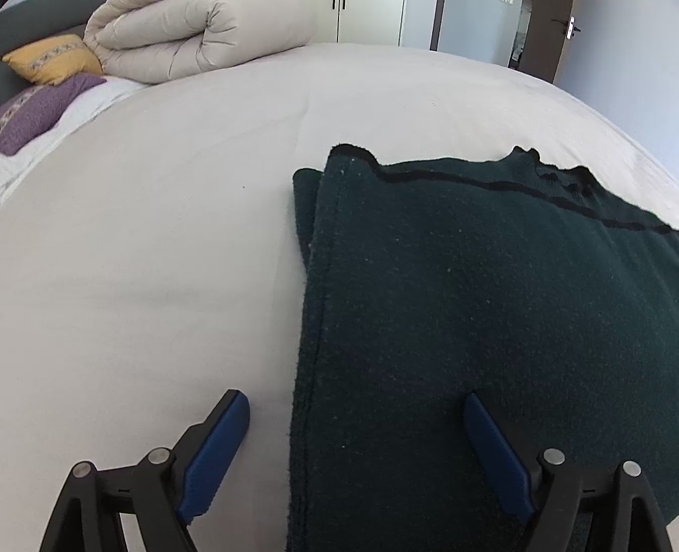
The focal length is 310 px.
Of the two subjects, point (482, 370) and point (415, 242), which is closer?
point (482, 370)

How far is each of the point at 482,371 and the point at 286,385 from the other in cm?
7.6

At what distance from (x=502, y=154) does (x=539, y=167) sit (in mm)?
41

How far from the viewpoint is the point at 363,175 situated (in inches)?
7.06

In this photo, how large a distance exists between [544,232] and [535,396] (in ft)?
0.348

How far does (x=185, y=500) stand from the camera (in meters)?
0.053

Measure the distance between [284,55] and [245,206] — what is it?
32.20 inches

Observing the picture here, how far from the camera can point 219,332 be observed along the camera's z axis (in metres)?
0.131

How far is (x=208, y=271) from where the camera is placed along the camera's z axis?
15.6 cm

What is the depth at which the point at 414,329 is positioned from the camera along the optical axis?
0.115 m

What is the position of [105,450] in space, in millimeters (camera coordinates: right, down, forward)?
(-103, 70, 89)

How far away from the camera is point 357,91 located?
0.390 m

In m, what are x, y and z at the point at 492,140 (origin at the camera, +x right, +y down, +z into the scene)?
(0.165, -0.154, 0.291)

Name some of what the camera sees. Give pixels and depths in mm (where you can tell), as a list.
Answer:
- rolled beige duvet (194, 35)
- white bed sheet (128, 261): 164 mm
- purple pillow (27, 115)
- dark green knit sweater (506, 312): 119 mm
- yellow pillow (53, 60)

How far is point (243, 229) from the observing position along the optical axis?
0.584 feet

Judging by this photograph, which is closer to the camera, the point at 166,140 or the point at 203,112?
the point at 166,140

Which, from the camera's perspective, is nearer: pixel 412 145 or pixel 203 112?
pixel 412 145

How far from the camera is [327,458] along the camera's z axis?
0.281ft
